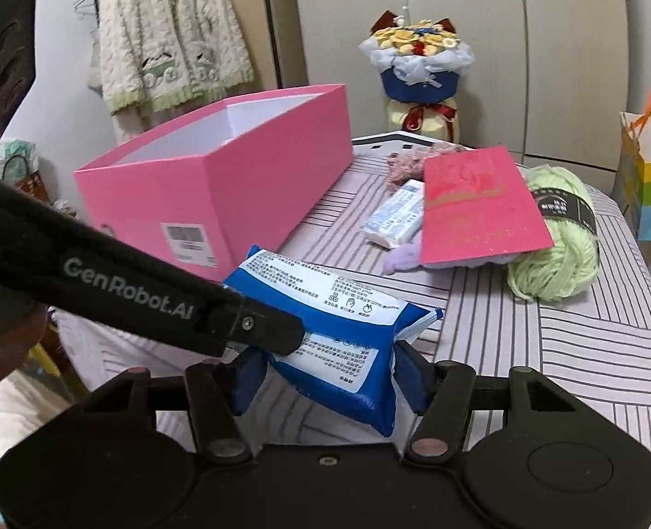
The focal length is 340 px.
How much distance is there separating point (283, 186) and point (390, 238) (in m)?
0.104

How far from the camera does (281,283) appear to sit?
0.162m

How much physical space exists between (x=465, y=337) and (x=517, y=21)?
97.7 cm

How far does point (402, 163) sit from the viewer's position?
342 mm

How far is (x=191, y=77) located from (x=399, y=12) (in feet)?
2.273

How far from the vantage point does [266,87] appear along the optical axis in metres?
1.202

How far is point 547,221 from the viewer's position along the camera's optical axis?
0.644ft

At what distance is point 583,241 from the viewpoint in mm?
179

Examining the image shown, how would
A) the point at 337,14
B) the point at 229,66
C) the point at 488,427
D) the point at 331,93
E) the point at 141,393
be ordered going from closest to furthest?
the point at 141,393, the point at 488,427, the point at 331,93, the point at 337,14, the point at 229,66

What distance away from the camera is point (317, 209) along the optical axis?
0.365 meters

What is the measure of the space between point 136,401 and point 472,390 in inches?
3.34

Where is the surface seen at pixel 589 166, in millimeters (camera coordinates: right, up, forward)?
(826, 314, 810)

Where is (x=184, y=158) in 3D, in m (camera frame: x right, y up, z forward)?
(-0.092, 0.069, 0.203)

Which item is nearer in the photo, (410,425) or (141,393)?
(141,393)

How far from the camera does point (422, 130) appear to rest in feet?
2.598

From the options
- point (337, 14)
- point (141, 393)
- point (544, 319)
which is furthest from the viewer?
point (337, 14)

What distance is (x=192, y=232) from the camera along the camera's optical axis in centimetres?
24.1

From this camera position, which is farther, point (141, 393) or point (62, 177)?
point (62, 177)

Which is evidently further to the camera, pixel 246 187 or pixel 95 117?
pixel 95 117

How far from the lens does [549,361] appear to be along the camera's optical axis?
17.6 cm

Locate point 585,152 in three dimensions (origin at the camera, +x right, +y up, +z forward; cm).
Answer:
(80.2, 35.1, 79.2)

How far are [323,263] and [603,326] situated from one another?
23.2 centimetres

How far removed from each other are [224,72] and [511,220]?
117.4cm
